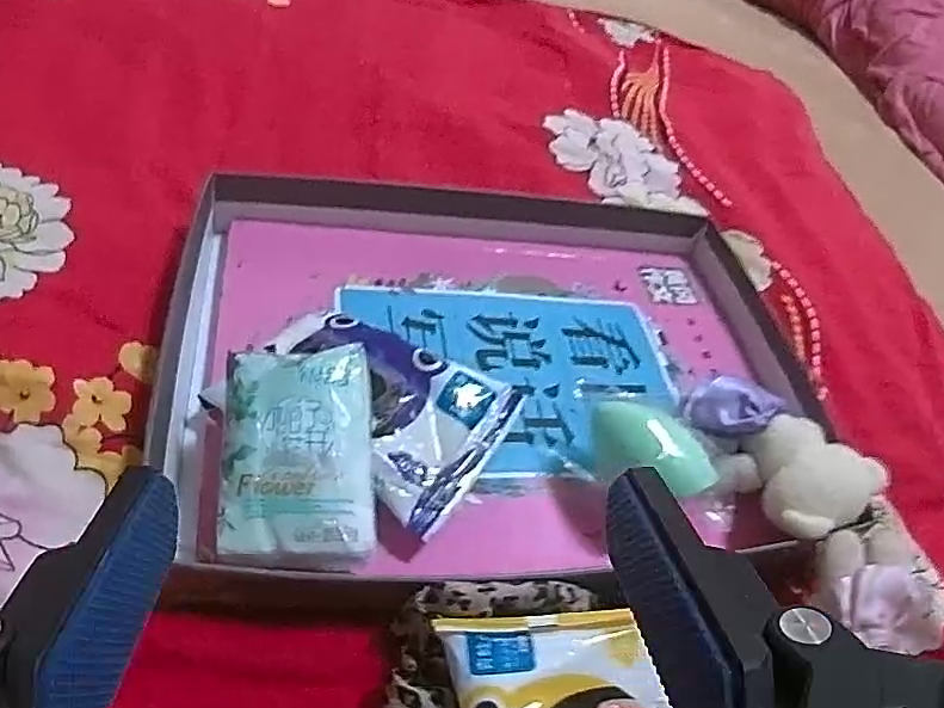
- To centre the packet at (294, 475) in the next shot, should the wrist yaw right or left?
= left
- To centre the packet at (294, 475) in the shot, which way should the camera pan, left or right?
= left
